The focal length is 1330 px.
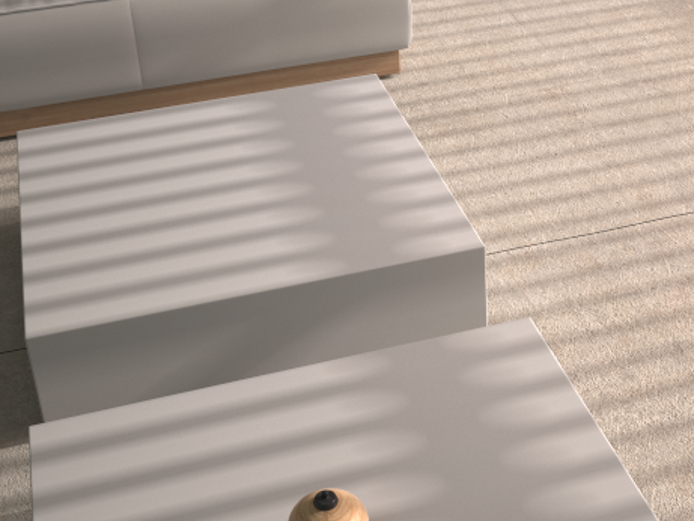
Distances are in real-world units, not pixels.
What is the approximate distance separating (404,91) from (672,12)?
1025 millimetres

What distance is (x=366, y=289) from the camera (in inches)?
106

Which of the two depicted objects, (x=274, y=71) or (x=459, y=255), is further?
(x=274, y=71)

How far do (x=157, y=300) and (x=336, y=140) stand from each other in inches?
27.8

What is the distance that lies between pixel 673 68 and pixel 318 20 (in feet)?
3.55

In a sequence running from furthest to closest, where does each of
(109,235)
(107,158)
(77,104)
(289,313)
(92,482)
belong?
(77,104) → (107,158) → (109,235) → (289,313) → (92,482)

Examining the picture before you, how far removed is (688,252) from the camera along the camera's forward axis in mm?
3072

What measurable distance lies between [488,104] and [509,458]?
1813 mm

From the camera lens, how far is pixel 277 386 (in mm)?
2376

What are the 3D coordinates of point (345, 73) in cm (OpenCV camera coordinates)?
(-1, -56, 395)

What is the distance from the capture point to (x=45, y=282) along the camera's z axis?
272 cm

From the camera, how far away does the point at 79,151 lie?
3.19 meters

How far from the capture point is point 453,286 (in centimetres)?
273

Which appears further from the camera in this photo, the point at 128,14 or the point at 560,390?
the point at 128,14

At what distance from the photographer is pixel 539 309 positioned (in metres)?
2.93

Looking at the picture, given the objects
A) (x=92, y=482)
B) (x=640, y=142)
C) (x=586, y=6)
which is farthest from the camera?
(x=586, y=6)

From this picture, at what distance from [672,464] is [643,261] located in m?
0.69

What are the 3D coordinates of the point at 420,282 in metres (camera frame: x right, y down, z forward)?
(0.15, 0.04, 2.71)

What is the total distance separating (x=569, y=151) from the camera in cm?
353

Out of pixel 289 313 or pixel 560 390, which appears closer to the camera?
pixel 560 390

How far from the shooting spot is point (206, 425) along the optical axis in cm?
230

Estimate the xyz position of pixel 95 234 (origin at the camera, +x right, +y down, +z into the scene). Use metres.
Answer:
(-0.52, -0.06, 2.86)

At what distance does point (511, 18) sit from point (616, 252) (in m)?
1.46
